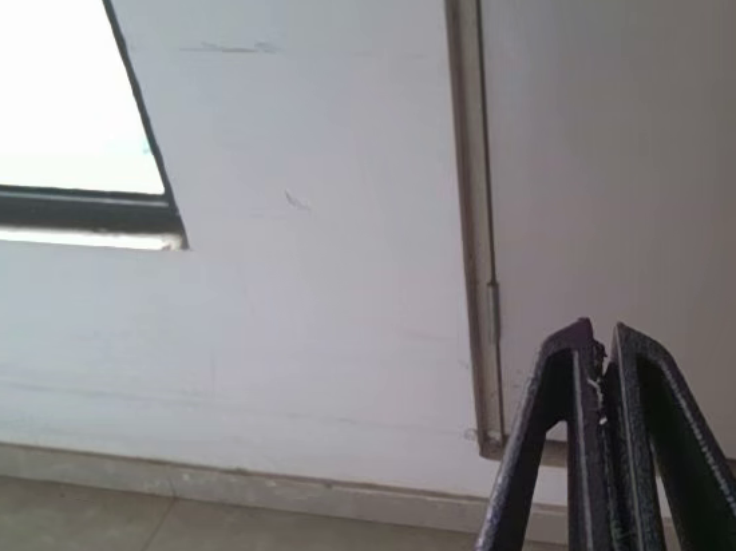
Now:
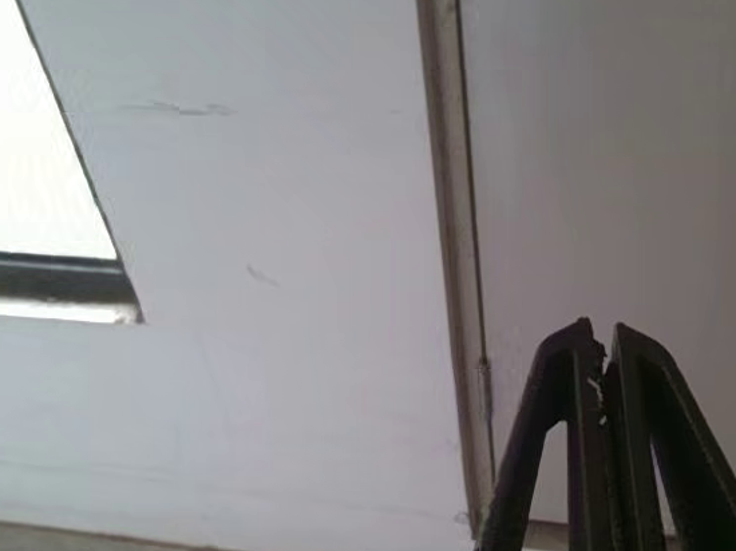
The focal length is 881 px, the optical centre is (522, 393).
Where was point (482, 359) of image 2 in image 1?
[491, 280]
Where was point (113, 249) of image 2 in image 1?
[162, 184]
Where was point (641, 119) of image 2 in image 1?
[633, 57]
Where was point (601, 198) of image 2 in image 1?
[598, 129]
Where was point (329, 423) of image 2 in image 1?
[353, 344]
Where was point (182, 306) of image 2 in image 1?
[224, 235]
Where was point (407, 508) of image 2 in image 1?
[421, 427]
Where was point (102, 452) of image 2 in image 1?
[143, 377]
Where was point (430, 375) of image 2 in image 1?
[445, 296]
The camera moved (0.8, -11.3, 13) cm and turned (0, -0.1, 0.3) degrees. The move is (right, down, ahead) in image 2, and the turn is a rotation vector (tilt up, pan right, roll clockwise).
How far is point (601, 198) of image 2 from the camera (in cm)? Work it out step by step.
Match in image 1: (598, 129)
Lens distortion: small
With the camera's turn undone = (598, 129) rotated by (0, 0.1, -0.3) degrees = (598, 129)
Disparity in y = 129 - 198 = -69 px
Pixels from centre = 129 - 393 = -264 px
Depth = (focal length * move down - pixels from centre * move ahead) / disparity = (881 * (-11.3) - (-264) * 13) / (-69) = (-9955.3 - (-3432)) / (-69) = -6523.3 / (-69) = 94.5 cm
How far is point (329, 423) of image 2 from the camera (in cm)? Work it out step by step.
Match in image 1: (353, 344)
Lens distortion: small
With the camera's turn undone = (353, 344) rotated by (0, 0.1, -0.3) degrees = (354, 345)
Disparity in y = 345 - 423 = -78 px
Pixels from centre = 345 - 393 = -48 px
Depth = (focal length * move down - pixels from centre * move ahead) / disparity = (881 * (-11.3) - (-48) * 13) / (-78) = (-9955.3 - (-624)) / (-78) = -9331.3 / (-78) = 119.6 cm
